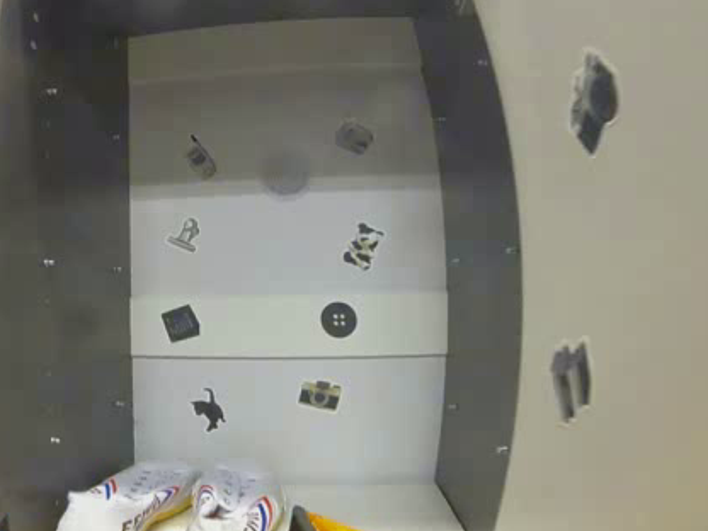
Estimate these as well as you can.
### Along the viewing direction, how far away is the grey shoe cabinet seen at <53, 349>, in inches?
15.8 inches.

### what is distance between the grey shoe cabinet seen at <53, 349> and the surface at <332, 400>
Report lengths in inches.
12.1 inches.

### camera to the surface at <196, 438> distance pls
Report lengths in inches.
22.8 inches.

### If I drew a straight line from the surface at <196, 438> to the surface at <268, 92>, how long would it be, in inches?
18.2 inches.

